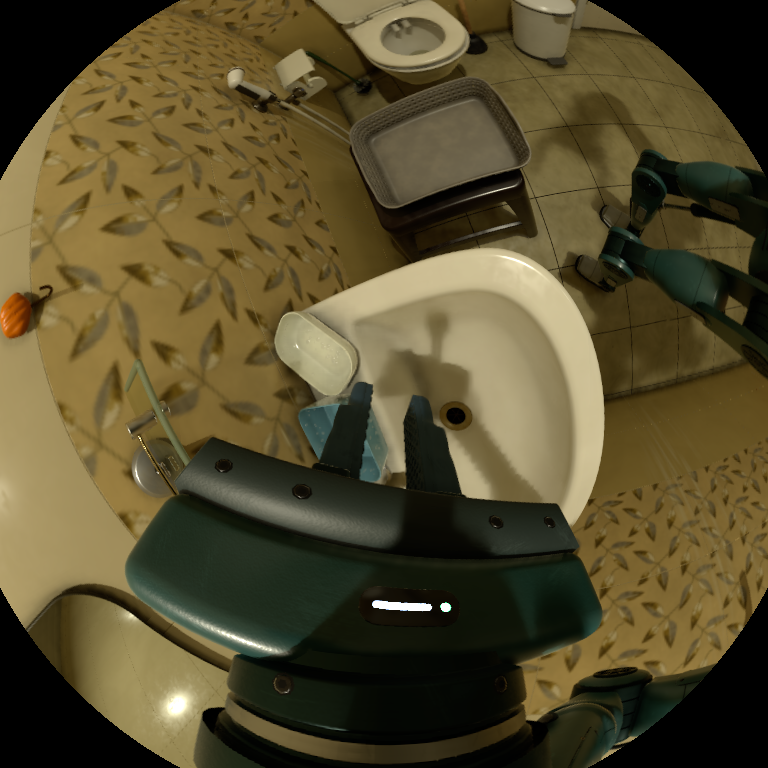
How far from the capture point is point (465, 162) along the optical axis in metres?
0.43

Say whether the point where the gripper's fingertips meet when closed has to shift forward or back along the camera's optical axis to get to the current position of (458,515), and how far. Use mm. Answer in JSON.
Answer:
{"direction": "back", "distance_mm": 93}

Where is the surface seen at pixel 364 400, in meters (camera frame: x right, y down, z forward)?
(-0.010, 0.008, 0.128)

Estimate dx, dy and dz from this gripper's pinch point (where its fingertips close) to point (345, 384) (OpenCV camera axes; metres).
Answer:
(-0.054, -0.011, 0.193)

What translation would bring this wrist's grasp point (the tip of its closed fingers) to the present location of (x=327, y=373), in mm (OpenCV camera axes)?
(-88, -27, 238)

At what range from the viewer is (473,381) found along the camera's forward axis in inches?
18.76

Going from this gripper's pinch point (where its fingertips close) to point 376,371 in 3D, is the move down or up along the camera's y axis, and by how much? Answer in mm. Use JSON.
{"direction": "up", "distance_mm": 30}

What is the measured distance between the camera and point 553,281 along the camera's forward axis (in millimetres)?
225

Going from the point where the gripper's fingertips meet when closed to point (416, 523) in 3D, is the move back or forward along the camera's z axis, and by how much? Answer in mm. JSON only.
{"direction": "back", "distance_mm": 97}

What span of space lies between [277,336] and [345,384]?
130 millimetres

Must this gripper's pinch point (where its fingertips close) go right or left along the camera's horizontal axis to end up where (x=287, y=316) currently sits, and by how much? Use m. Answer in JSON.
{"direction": "left", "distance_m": 0.140}

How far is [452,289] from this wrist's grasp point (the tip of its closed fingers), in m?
0.19

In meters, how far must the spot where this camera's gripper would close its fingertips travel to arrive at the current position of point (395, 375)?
0.29

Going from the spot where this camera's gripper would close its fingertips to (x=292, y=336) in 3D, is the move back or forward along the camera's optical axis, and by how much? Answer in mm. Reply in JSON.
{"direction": "forward", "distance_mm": 234}

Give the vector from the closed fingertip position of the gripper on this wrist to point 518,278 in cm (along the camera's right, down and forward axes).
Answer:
(14.2, -12.5, 8.8)

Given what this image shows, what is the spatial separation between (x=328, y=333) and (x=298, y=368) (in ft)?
0.28

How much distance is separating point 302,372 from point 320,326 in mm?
84

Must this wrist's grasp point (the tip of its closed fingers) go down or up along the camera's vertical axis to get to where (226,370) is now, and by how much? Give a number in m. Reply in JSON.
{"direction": "up", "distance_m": 0.029}

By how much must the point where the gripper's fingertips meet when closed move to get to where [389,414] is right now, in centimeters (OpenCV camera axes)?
(0.6, 3.6, 25.1)

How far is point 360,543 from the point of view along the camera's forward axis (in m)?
0.05
